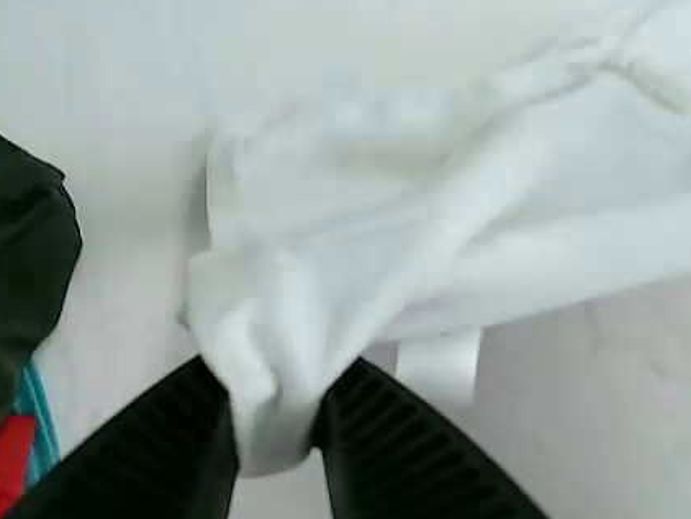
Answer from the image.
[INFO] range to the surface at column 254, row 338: 12.5 cm
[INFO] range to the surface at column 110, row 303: 34.2 cm
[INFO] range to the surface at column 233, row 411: 11.8 cm
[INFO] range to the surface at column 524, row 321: 33.7 cm
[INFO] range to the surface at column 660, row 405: 32.9 cm
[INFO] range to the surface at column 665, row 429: 32.7 cm
